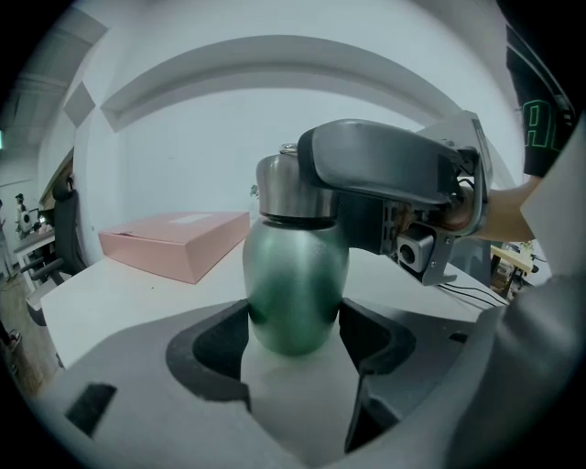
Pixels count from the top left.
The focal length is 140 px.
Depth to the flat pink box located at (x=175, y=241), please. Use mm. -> ~141mm
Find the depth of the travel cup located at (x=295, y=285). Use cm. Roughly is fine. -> ~6cm
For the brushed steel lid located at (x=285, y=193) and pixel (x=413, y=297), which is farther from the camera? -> Pixel (x=413, y=297)
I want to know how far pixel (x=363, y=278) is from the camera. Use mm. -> ~183mm
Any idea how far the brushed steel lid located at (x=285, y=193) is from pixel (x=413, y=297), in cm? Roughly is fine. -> ~20cm
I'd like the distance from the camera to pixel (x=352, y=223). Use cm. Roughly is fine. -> ~12cm
